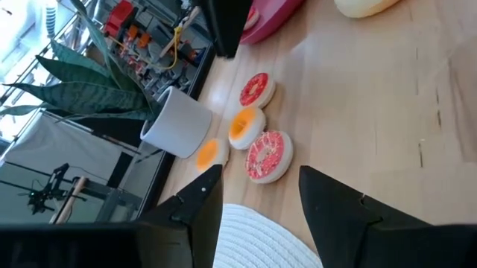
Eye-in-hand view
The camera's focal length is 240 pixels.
Prompt: Is the closest approach of the TCP's axis to the donut located at 270,151 within 1 cm?
Response: No

Prompt: For this image, determine the depth of the donut located at 270,151.
Response: Around 20.0 cm

